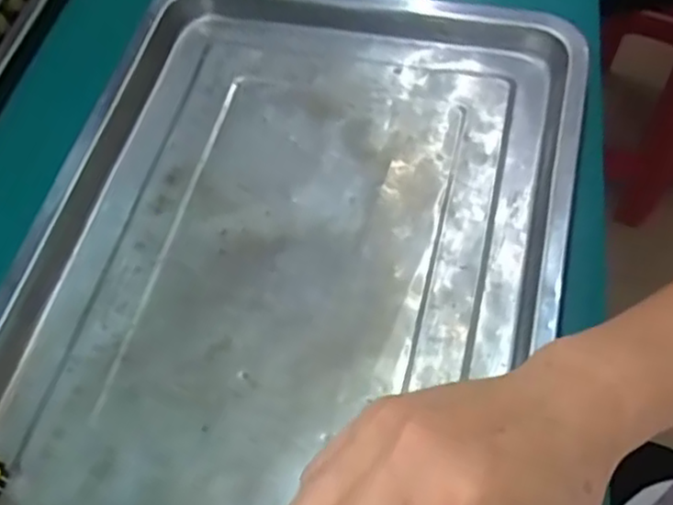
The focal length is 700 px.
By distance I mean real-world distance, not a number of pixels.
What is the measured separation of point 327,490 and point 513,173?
257mm

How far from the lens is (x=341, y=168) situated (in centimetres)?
43.6

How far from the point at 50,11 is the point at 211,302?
0.262m

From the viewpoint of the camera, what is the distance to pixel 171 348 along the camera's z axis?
37.8cm

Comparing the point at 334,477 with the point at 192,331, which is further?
the point at 192,331

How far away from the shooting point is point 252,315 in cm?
38.4

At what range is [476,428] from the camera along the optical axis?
218 millimetres

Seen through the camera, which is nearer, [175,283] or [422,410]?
[422,410]

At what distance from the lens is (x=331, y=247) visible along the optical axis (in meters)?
0.403

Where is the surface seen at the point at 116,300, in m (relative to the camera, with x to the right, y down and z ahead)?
(-0.122, 0.027, 0.396)

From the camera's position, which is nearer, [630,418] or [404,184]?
[630,418]

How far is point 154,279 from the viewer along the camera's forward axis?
1.324 ft

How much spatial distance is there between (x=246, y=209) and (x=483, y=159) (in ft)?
0.480

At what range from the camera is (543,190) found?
1.302 feet

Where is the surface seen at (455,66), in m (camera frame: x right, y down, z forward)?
(0.079, -0.121, 0.471)

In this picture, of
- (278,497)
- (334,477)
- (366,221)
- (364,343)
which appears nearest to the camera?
(334,477)

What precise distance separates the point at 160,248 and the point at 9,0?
0.243 meters

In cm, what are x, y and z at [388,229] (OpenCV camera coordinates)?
(3.0, -1.3, 40.7)

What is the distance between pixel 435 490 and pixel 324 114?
1.020 ft

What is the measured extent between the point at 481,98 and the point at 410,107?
46 millimetres

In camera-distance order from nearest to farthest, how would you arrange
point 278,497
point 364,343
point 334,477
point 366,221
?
point 334,477 < point 278,497 < point 364,343 < point 366,221

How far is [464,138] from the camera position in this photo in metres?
0.441

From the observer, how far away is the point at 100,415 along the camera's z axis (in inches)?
14.10
